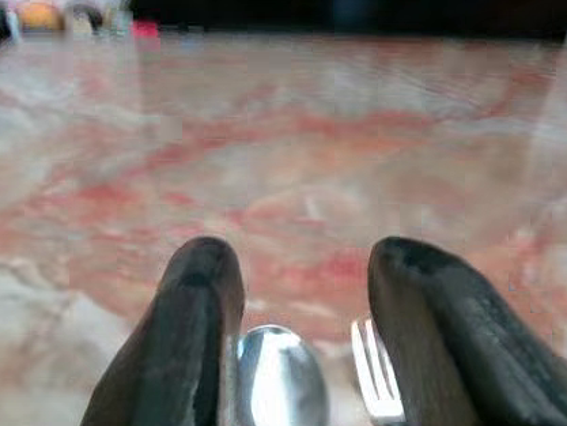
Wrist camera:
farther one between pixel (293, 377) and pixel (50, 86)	pixel (50, 86)
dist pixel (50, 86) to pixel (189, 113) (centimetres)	18.0
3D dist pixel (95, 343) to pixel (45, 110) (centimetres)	34.4
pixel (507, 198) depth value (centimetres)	40.5
